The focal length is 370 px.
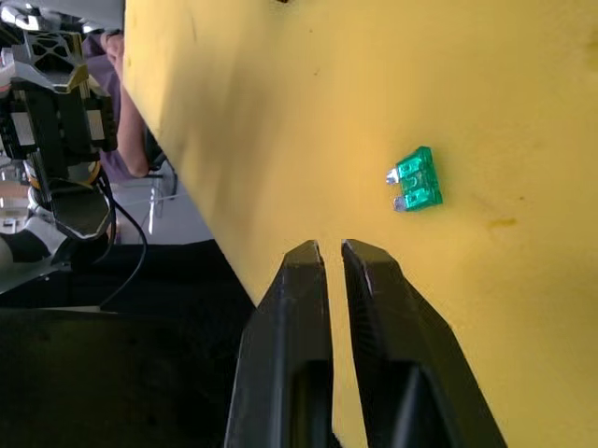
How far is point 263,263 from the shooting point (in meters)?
0.214

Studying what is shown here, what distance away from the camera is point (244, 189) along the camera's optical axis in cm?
22.9

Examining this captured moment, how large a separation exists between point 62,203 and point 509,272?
24.0cm

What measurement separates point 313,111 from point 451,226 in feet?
0.280

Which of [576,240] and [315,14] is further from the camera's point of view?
[315,14]

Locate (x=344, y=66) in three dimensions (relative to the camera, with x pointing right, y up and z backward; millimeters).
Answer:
(19, 64, -150)

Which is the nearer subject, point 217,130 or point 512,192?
point 512,192

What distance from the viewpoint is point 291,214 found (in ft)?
0.613

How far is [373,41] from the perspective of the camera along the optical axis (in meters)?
0.136

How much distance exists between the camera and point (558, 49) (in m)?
0.088

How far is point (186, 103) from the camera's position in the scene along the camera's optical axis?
1.014ft

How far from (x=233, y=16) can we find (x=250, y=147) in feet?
0.288

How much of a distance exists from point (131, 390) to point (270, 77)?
0.703 ft

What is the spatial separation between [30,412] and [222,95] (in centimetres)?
22.3

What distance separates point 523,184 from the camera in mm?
97

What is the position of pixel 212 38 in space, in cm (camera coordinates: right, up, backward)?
(-6.1, 13.1, -25.8)

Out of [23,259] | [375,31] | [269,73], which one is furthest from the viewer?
[23,259]

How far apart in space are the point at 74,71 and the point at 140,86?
250mm

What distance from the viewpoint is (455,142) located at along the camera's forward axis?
0.113 metres

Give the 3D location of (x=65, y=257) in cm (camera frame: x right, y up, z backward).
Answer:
(-22.7, -3.4, -35.3)

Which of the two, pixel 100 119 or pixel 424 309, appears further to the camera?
pixel 100 119

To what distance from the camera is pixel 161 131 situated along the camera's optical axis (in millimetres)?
372

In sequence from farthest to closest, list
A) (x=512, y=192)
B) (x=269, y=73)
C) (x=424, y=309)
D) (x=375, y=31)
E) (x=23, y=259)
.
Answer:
(x=23, y=259), (x=269, y=73), (x=375, y=31), (x=512, y=192), (x=424, y=309)
